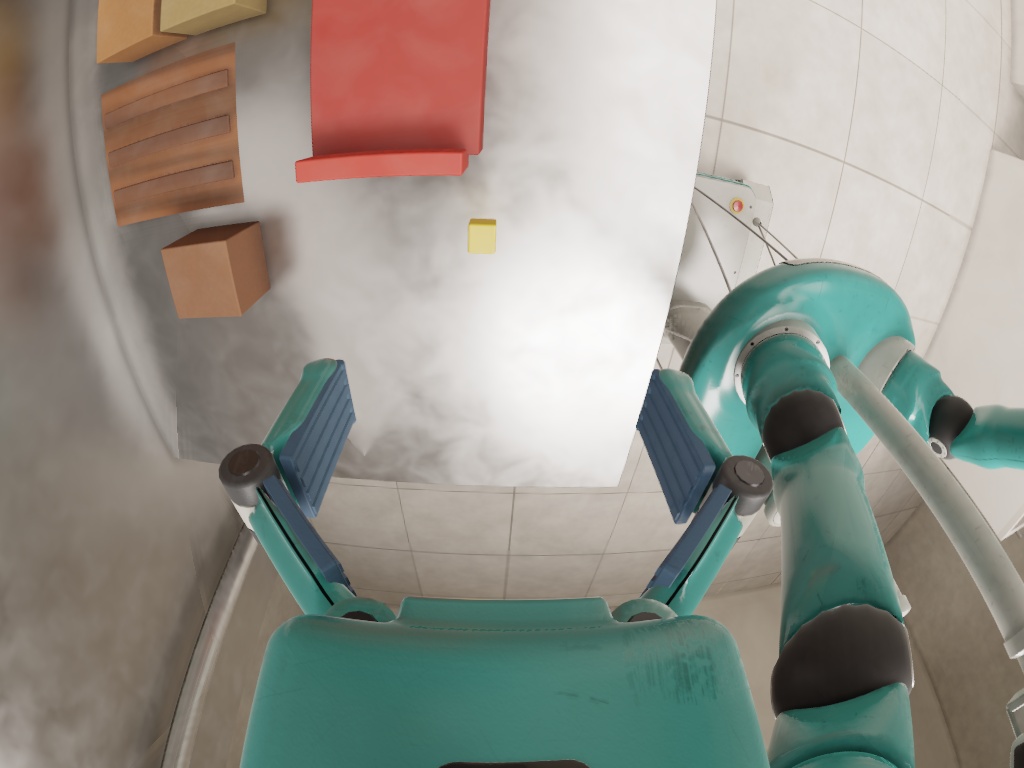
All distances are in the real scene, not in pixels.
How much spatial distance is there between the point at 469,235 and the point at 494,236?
0.020m

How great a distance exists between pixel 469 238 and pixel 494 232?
0.066 feet

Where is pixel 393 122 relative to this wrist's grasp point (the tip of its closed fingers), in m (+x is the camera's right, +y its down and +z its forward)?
(-0.088, -0.207, 0.145)

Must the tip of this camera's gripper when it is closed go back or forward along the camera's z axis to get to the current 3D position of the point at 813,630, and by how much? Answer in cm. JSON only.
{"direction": "forward", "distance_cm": 3.4}

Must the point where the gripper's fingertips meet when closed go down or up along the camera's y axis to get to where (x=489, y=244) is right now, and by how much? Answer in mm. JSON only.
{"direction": "up", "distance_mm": 112}

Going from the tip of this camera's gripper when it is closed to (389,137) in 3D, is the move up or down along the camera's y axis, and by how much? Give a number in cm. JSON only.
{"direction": "up", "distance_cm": 19.7}

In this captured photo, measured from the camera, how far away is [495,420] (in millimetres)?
531

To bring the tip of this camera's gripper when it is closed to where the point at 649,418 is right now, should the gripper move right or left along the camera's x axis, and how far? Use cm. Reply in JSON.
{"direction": "right", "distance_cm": 4.8}

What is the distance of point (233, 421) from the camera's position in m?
0.528

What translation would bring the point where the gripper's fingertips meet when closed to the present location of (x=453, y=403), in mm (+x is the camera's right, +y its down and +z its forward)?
(-66, 21, 378)

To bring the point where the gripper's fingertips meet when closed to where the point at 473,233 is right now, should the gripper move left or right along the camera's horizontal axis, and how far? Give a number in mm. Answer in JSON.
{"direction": "left", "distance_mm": 25}

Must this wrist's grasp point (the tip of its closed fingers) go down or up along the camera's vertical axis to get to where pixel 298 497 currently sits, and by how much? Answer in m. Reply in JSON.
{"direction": "down", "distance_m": 0.026}

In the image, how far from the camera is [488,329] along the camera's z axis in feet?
1.503

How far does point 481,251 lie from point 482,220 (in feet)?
0.085

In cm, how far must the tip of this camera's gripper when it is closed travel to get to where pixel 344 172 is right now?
24.0

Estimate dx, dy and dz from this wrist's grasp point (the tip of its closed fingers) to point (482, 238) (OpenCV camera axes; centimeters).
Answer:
(-1.9, -11.6, 18.3)

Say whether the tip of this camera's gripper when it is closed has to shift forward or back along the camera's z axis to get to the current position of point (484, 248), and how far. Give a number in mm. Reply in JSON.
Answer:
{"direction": "forward", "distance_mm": 188}

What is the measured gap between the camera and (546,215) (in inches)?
15.26

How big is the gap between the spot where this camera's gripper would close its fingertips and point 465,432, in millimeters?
413

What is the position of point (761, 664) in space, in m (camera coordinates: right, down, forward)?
(1.797, 2.021, 2.245)
